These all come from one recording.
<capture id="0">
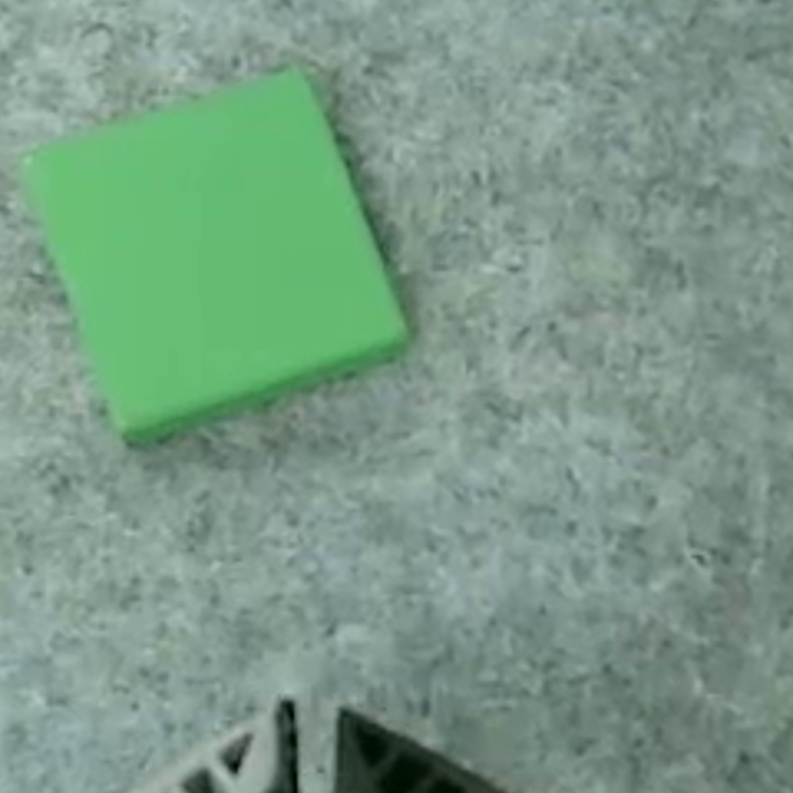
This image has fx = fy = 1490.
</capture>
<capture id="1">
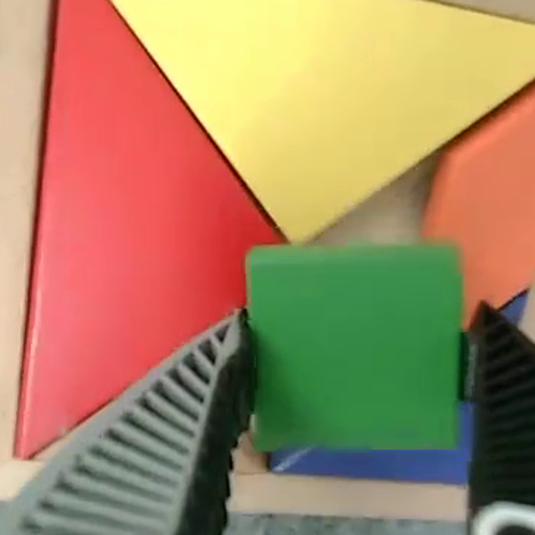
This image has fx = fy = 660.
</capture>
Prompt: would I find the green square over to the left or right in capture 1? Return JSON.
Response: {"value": "right"}

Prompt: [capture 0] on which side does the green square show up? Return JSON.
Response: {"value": "left"}

